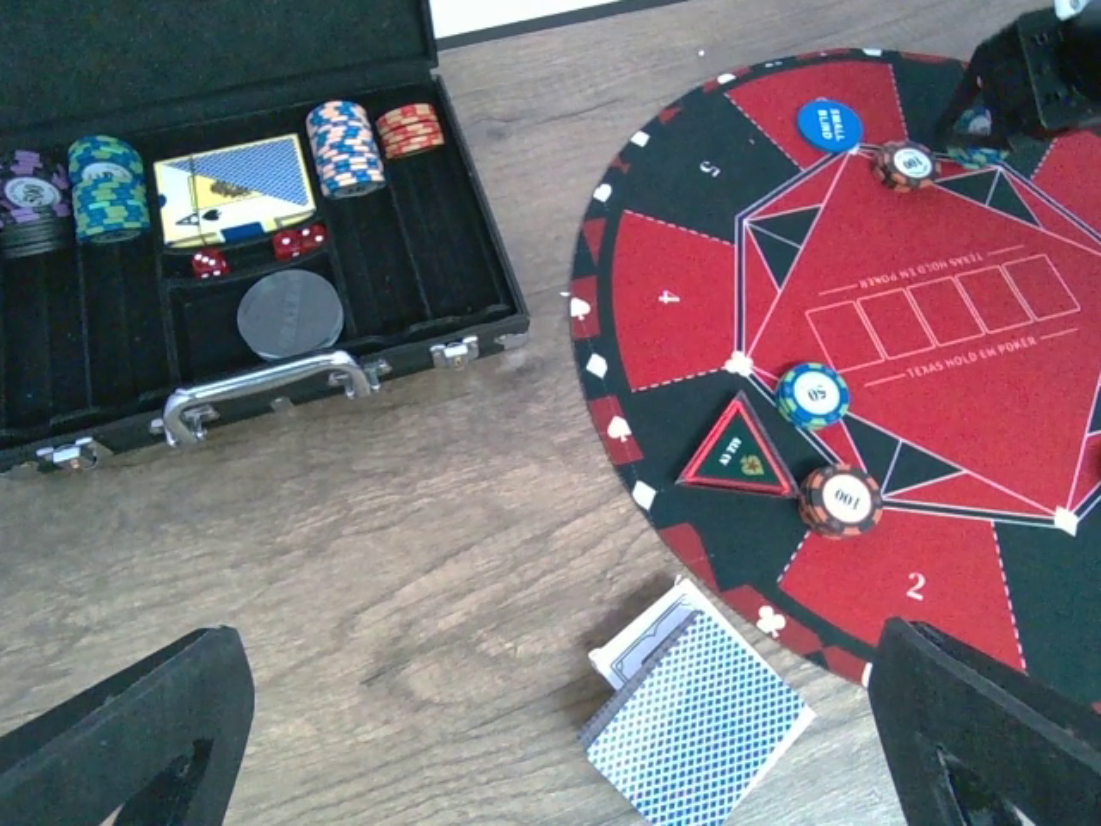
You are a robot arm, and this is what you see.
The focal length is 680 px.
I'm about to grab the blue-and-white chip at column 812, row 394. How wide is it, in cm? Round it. 4 cm
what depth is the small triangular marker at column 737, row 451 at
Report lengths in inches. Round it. 15 in
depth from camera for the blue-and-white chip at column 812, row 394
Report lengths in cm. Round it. 40 cm
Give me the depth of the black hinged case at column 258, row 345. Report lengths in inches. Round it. 15 in
